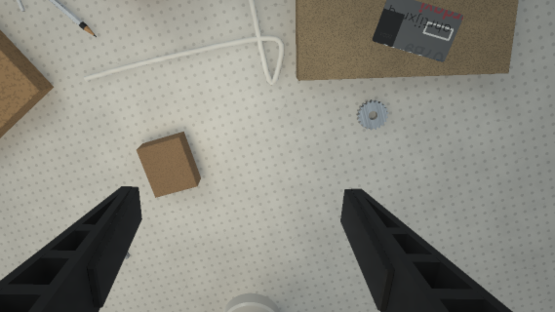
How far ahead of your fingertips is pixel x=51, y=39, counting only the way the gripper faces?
0.330m.
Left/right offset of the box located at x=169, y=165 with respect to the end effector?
0.096m to the left.
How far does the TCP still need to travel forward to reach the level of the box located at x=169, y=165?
0.277m.
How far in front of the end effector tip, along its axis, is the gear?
0.288m.
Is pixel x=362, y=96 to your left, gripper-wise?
Nope.
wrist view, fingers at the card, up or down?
Up.
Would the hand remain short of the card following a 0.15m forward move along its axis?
Yep.
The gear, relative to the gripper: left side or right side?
Right.
